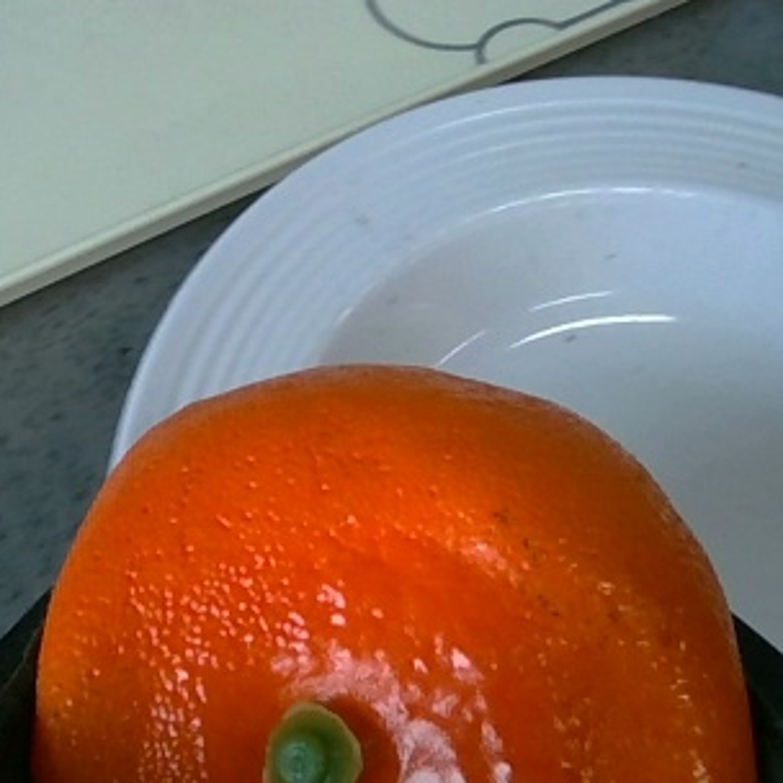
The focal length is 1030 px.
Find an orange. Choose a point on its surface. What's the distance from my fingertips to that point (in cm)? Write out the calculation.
Where the fingertips would meet: pixel (357, 620), depth: about 10.2 cm
Orange: pixel (400, 673), depth: about 7.1 cm
Forward = object depth - fingertip depth = 7.1 - 10.2 = -3.1 cm
Right of the fingertips: about 0.0 cm
Down from the fingertips: about -0.3 cm
Distance = sqrt(forward^2 + right^2 + down^2) = sqrt((-3.1)^2 + 0.0^2 + (-0.3)^2) = 3.1 cm
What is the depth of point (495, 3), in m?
0.289
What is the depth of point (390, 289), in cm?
20.6
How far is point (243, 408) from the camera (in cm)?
8.5
